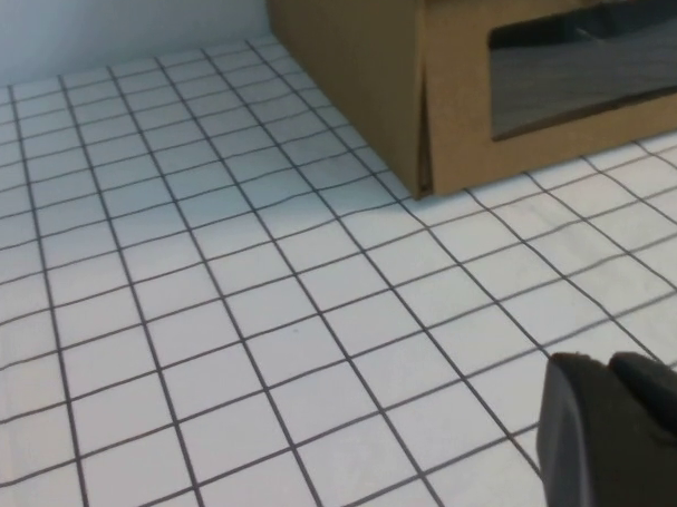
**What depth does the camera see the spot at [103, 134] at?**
I'd say 60.7 cm.

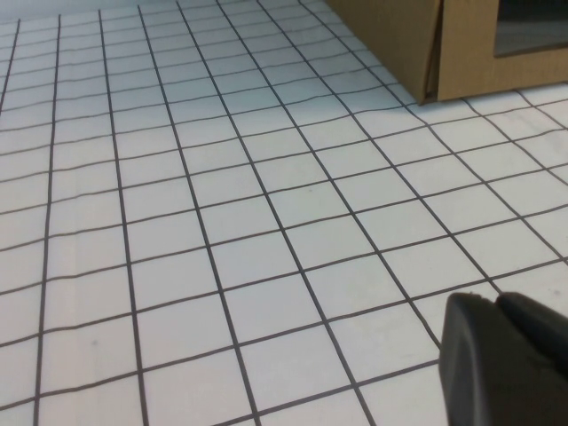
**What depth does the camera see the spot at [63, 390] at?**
I'd say 26.9 cm.

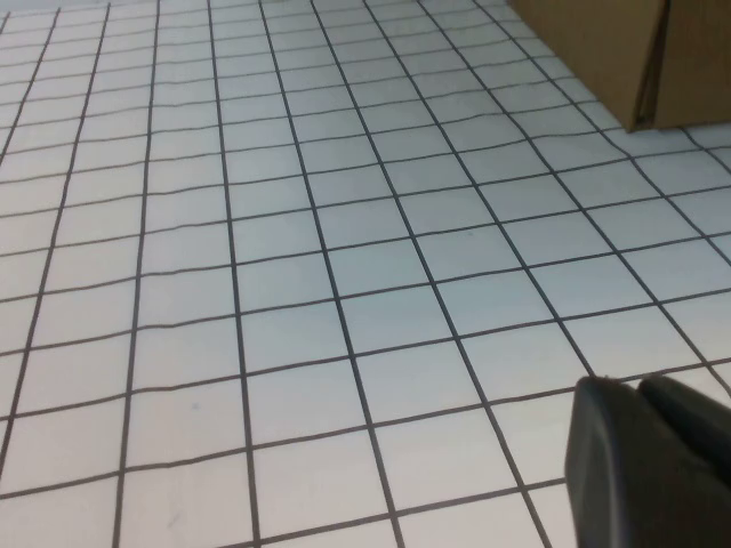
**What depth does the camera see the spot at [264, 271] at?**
I'd say 36.8 cm.

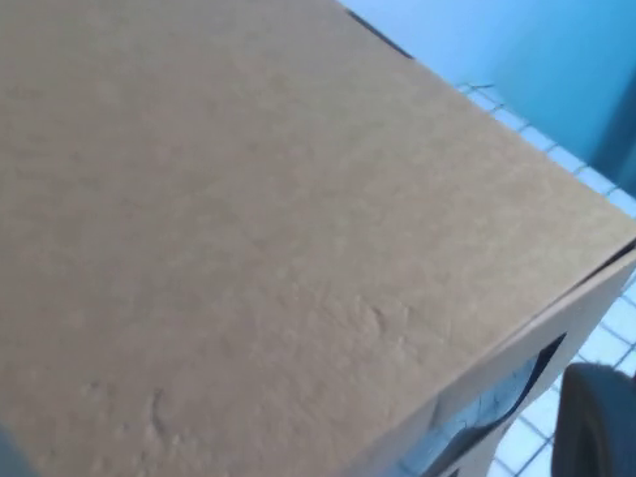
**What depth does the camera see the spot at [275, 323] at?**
I'd say 30.1 cm.

